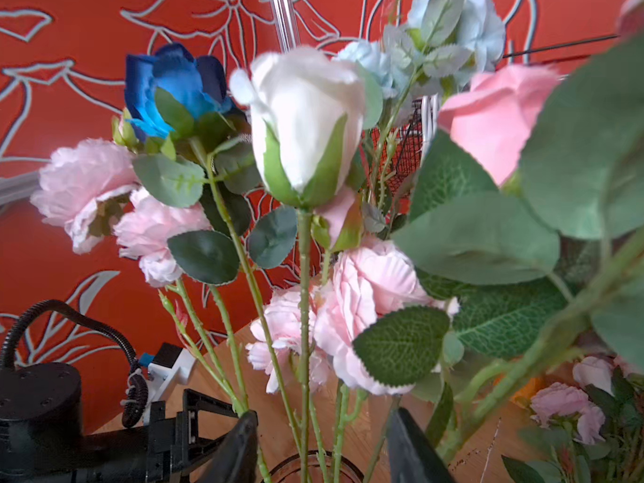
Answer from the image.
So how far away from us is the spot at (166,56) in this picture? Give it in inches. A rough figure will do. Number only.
7
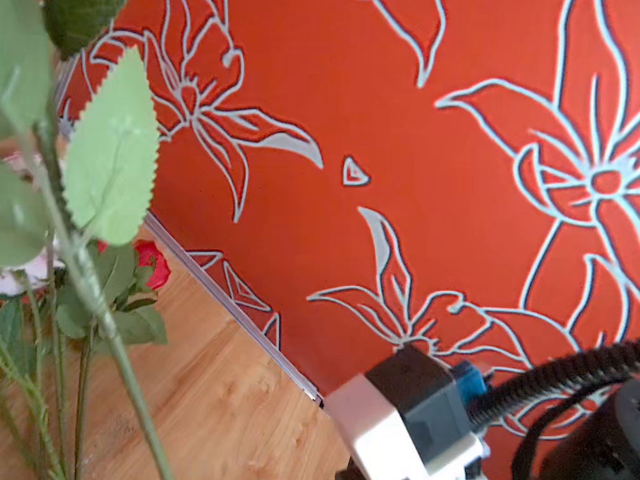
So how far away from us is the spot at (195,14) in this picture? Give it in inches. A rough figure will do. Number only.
23
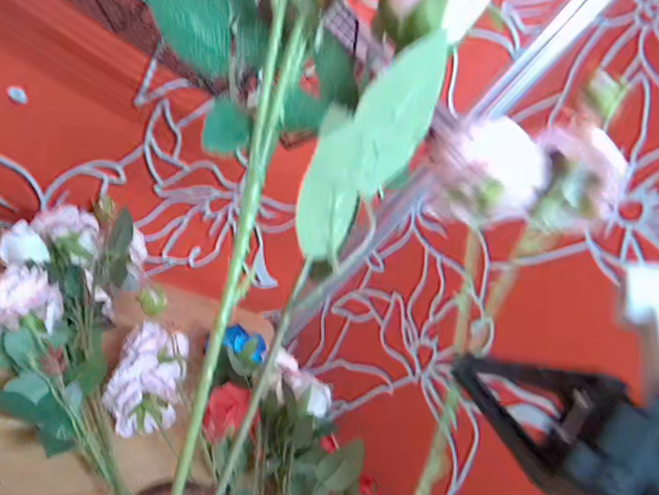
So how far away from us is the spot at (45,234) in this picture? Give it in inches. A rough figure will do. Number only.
22
